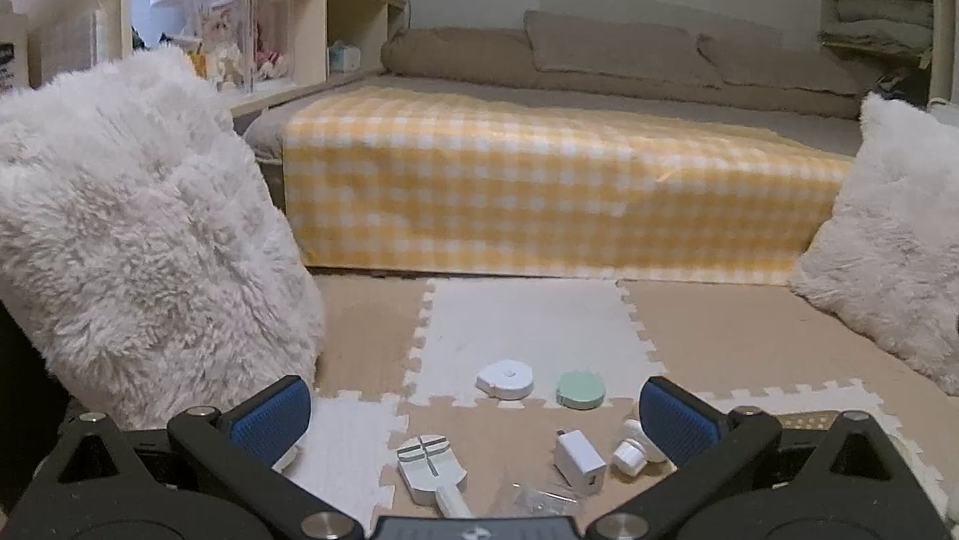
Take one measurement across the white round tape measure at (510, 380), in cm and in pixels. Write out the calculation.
Physical size ≈ 5.9 cm
Endpoints: (476, 380), (533, 380)
Size in pixels = 533 − 476 = 57 px
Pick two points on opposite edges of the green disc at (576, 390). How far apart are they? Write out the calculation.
Physical size ≈ 5.2 cm
Endpoints: (555, 390), (605, 390)
Size in pixels = 605 − 555 = 50 px
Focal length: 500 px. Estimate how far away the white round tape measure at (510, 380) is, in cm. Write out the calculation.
Depth = focal length × physical size / size in pixels = 500 × 5.9 / 57 = 51.8 cm
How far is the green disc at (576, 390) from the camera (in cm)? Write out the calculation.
Depth = focal length × physical size / size in pixels = 500 × 5.2 / 50 = 52.0 cm
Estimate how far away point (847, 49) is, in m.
1.684
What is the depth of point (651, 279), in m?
0.759
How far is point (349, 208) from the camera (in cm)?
71.5
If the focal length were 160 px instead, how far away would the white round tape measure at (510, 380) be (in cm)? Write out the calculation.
Depth = focal length × physical size / size in pixels = 160 × 5.9 / 57 = 16.6 cm
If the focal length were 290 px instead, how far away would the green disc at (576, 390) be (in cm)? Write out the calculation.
Depth = focal length × physical size / size in pixels = 290 × 5.2 / 50 = 30.2 cm
